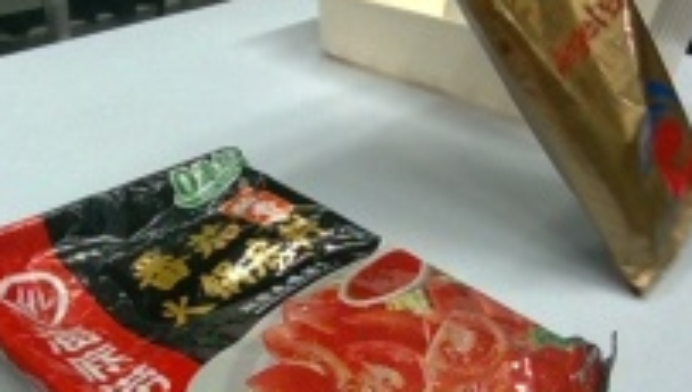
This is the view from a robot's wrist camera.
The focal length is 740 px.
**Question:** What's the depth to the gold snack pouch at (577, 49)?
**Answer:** approximately 29.4 centimeters

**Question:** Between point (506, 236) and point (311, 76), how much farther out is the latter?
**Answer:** approximately 15.6 centimeters

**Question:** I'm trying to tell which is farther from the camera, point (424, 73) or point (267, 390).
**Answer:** point (424, 73)

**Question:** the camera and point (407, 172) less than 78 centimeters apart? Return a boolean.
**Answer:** true

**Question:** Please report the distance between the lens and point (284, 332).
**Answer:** approximately 23.1 centimeters

